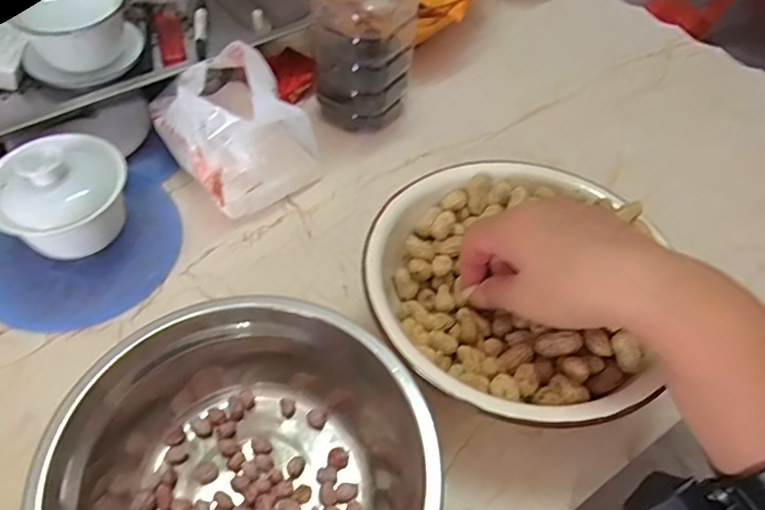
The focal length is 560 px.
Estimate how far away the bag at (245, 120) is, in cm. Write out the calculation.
Opposite edges: (188, 68), (287, 197)
Real span ≈ 13.3 cm
Span in pixels = √((287 - 188)² + (197 - 68)²) = 163 px
Distance from the camera = focal length × real span / span in pixels = 560 × 13.3 / 163 = 45.7 cm
